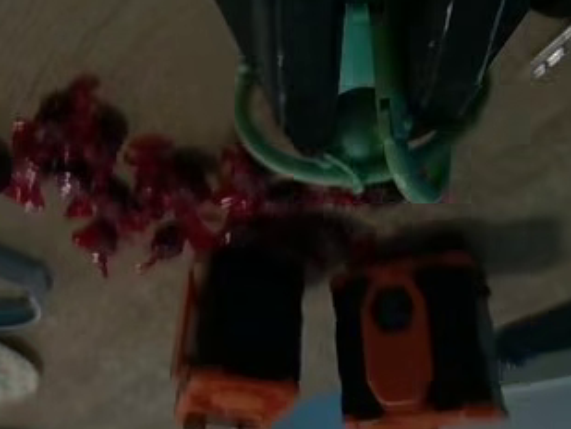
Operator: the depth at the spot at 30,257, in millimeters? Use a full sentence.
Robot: Along the camera's viewing axis, the spot at 30,257 is 450 mm out.
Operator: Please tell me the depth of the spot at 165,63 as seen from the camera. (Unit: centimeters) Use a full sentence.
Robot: The distance from the camera to the spot at 165,63 is 30.3 cm.
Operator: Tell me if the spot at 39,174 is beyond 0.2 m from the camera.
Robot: Yes
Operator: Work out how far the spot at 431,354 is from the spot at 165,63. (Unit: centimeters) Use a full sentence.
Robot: The estimated distance from the spot at 165,63 to the spot at 431,354 is 19.0 cm.
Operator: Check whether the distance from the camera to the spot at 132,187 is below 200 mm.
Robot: No
